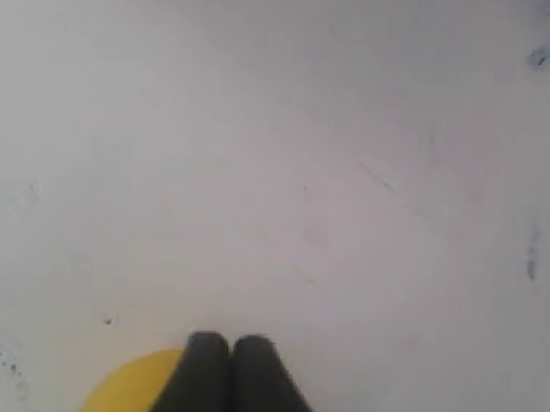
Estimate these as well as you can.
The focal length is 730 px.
Estimate, in the real 3D scene, the distance from the surface at column 151, row 274 to the surface at column 346, row 197. Measure in centimeters.
6.6
How far away from the viewer does the surface at column 151, row 274 sit? Measure in centimeters.
22.3
Depth reading at the surface at column 315, row 48? Measure in centimeters.
23.1
Tell me the distance between the surface at column 525, row 264 and the surface at column 315, row 48. Measure in centimeters.
9.9
Estimate the camera's range to the surface at column 525, row 264. Measure in centimeters.
24.7
